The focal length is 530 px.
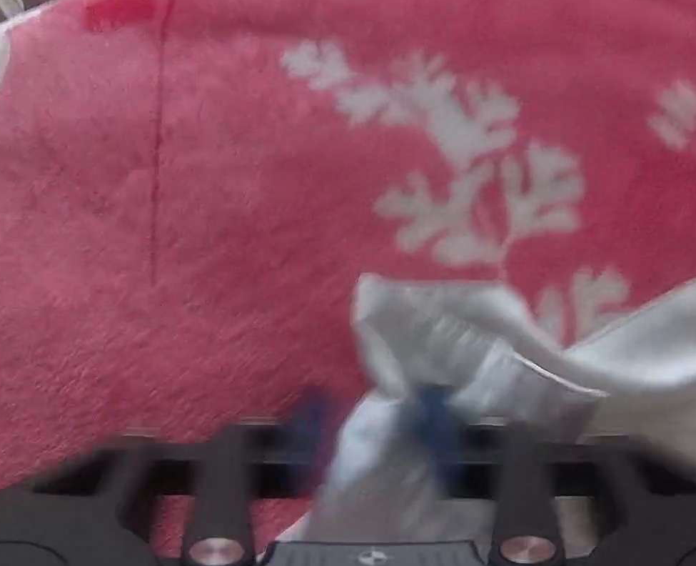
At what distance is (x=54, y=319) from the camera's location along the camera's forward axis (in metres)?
0.18

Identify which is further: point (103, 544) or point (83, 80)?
point (83, 80)

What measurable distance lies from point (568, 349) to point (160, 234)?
14.5 cm

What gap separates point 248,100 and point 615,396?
172 mm

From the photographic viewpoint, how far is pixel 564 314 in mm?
162

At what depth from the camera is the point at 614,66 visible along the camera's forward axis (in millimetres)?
200

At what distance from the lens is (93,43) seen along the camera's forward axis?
232 mm

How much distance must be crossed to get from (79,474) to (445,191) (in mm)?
148

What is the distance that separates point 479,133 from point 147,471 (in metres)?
0.16

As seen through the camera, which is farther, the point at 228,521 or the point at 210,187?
the point at 210,187

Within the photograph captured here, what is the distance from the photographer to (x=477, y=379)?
0.13m

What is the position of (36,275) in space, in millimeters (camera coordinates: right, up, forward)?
(-122, 2, 184)

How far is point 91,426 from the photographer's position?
160 millimetres

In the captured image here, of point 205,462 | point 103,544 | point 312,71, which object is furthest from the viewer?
point 312,71

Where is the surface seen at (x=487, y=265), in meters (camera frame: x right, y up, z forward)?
(0.046, 0.006, 0.171)

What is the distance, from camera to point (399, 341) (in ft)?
0.47

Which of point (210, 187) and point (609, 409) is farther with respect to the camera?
point (210, 187)

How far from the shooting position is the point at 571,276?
0.17 m

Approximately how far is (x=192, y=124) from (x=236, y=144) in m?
0.02

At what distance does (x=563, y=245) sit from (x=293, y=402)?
0.10 metres

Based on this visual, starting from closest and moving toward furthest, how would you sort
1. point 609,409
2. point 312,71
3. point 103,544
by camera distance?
point 103,544, point 609,409, point 312,71

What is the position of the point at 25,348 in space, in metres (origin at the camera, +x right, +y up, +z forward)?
(-0.121, -0.025, 0.173)

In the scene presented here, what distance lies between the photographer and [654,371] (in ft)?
0.47
